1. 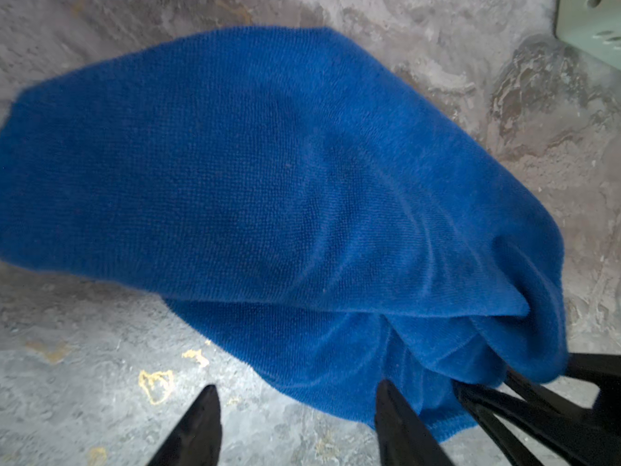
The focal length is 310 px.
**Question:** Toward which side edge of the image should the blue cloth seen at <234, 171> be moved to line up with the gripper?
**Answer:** right

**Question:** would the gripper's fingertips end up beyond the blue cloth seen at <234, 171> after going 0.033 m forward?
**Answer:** nope

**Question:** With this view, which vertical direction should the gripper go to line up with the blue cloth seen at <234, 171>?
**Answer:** up

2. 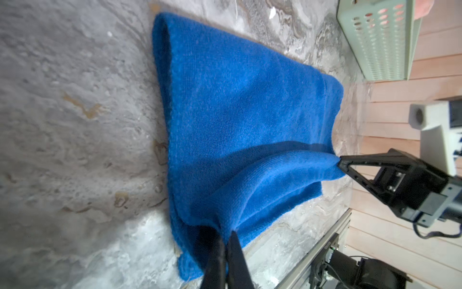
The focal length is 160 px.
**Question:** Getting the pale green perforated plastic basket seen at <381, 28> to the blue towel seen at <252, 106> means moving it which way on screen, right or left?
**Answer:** left

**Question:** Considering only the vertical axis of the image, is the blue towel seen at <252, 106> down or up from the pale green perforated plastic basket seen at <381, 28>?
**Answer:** down

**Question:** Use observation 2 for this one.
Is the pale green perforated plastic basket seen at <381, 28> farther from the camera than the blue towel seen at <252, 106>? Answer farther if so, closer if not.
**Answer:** farther

